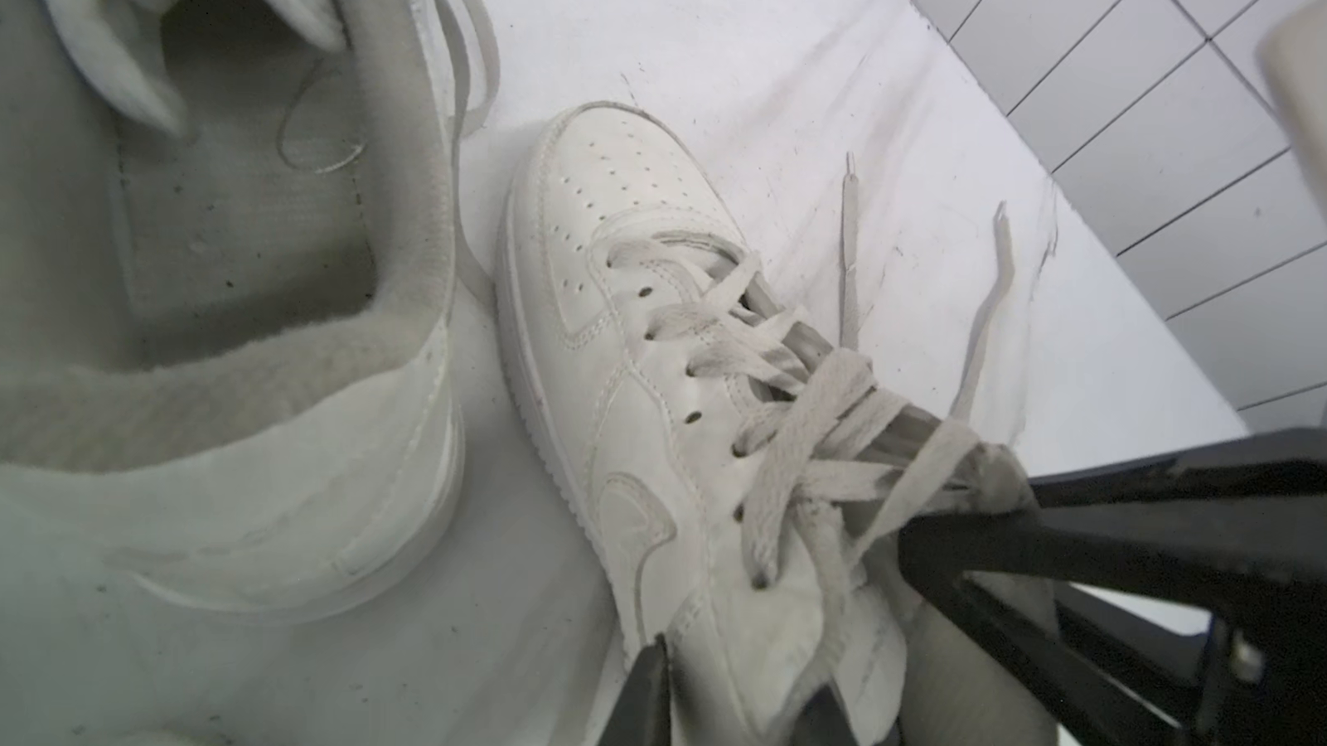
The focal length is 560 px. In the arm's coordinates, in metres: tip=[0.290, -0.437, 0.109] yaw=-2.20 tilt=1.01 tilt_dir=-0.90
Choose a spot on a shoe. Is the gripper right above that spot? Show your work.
Shoe: at (632, 336)
Spot straight below the gripper: (711, 668)
Offset right in the image ~ -0.011 m
Offset up in the image ~ 0.073 m
Image right, in the arm's axes = (cos(yaw), sin(yaw)) = (cos(-2.20), sin(-2.20)) = (-0.589, -0.808)
Image up, in the arm's axes = (-sin(yaw), cos(yaw)) = (0.808, -0.589)
Move = offset right * image right + offset up * image up = -0.011 * (-0.589, -0.808) + 0.073 * (0.808, -0.589) = (0.065, -0.034) m
Goal = tip + move = (0.290, -0.437) + (0.065, -0.034) = (0.355, -0.471) m
Length of the move = sqrt(0.065**2 + (-0.034)**2) = 0.073 m
Lined up (within 0.02 m)? 0.073 >= 0.02, so no
